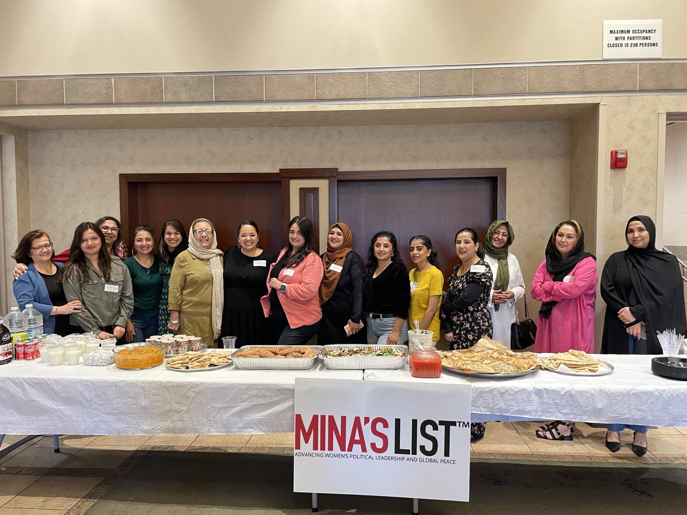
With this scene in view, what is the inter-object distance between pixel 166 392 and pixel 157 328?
153 centimetres

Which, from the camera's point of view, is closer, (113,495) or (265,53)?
(113,495)

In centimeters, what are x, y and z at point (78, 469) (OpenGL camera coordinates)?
(-154, -124, -261)

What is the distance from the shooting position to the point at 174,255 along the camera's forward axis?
142 inches

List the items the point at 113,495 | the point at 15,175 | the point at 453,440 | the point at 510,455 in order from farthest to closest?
the point at 15,175
the point at 510,455
the point at 113,495
the point at 453,440

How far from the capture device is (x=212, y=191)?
4.38 m

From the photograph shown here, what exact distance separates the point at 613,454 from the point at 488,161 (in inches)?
96.8

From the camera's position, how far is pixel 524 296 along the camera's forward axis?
3.79m

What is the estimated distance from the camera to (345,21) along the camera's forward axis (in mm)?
3600

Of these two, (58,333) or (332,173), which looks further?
(332,173)

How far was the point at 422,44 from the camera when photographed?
3.58 meters

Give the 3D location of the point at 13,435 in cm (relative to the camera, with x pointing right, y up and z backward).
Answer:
(-230, -124, -312)

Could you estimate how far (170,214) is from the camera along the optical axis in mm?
4430

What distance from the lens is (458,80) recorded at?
140 inches

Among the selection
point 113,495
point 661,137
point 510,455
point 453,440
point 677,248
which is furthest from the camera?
point 677,248

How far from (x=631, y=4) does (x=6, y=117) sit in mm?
5212

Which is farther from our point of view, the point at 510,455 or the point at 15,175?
the point at 15,175

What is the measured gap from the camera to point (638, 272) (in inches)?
117

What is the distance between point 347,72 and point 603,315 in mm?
2871

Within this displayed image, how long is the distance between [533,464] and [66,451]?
2884mm

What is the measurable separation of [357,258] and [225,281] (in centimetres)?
103

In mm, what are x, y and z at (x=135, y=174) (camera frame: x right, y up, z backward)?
(-1980, 790, -4250)

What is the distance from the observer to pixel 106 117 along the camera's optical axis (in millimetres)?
3816
